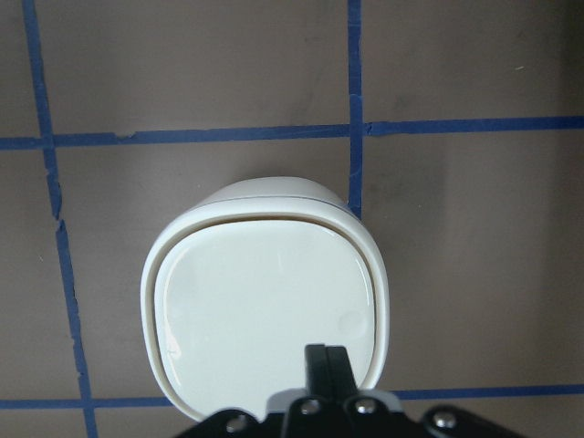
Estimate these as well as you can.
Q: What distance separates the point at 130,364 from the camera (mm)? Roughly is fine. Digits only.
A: 381
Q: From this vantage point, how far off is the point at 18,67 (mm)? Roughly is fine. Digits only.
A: 319
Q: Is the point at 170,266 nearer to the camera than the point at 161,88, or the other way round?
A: point at 170,266
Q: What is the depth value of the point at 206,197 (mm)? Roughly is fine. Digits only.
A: 343
